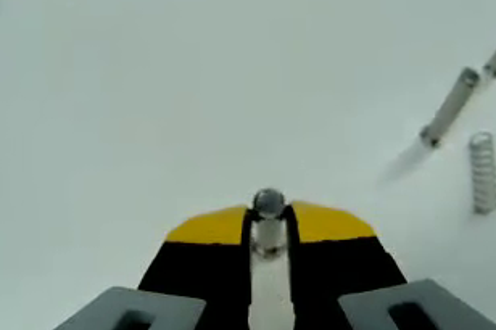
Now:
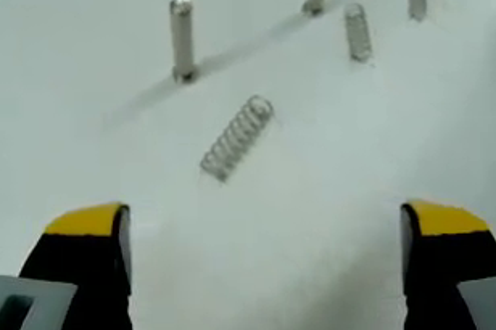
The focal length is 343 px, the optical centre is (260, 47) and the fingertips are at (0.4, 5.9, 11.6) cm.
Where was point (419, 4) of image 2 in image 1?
out of view
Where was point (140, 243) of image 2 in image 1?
out of view
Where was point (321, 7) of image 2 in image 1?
[442, 136]
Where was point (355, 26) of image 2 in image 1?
[481, 167]
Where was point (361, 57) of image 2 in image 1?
[487, 209]
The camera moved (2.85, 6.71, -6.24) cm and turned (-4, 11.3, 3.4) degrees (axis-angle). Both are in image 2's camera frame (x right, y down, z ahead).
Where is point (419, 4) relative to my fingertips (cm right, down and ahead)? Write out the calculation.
Match in image 1: out of view, so can't triangulate
Depth by eye ≈ 29.3 cm
Right of the camera ≈ 14.8 cm
Down from the camera ≈ -4.1 cm
Offset = (right, down, depth) - fingertips = (14.8, -4.1, 29.3) - (0.4, 5.9, 11.6) = (14.4, -10.0, 17.7) cm
Between the fingers? no
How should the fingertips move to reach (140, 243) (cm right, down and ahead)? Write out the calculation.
Match in image 1: out of view, so can't triangulate
Depth by eye ≈ 13.9 cm
Right of the camera ≈ -5.8 cm
Down from the camera ≈ 9.5 cm
Offset = (right, down, depth) - fingertips = (-5.8, 9.5, 13.9) - (0.4, 5.9, 11.6) = (-6.2, 3.6, 2.3) cm
Between the fingers? no
